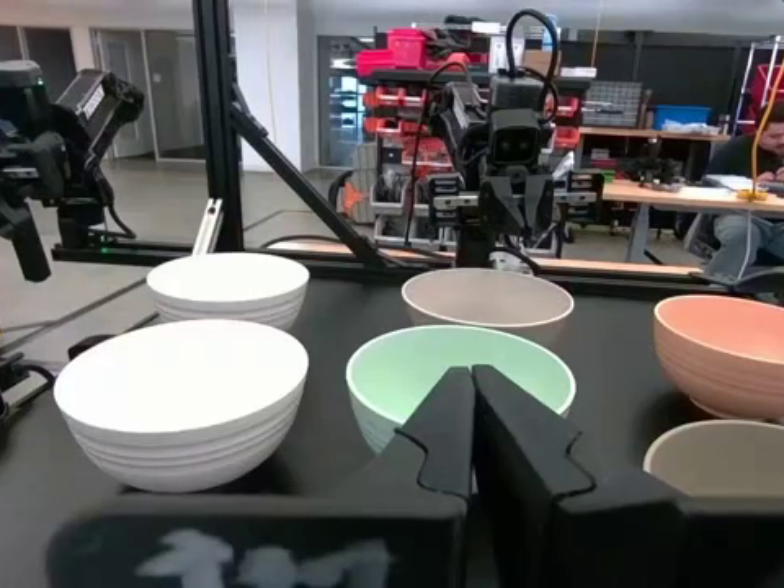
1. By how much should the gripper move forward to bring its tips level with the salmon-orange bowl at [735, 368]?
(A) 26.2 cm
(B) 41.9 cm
A
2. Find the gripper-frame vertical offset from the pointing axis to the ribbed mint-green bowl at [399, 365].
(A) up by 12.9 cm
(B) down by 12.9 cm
B
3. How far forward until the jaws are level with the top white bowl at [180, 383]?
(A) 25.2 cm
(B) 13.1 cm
A
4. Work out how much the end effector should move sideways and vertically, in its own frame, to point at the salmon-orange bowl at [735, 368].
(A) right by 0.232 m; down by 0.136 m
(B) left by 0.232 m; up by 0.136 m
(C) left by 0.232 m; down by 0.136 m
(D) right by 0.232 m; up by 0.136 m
A
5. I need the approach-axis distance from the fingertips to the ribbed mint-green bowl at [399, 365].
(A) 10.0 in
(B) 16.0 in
A
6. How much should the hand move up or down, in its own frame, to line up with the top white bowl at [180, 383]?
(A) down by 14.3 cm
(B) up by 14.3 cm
A
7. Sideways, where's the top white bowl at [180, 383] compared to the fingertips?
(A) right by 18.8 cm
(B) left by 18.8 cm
B
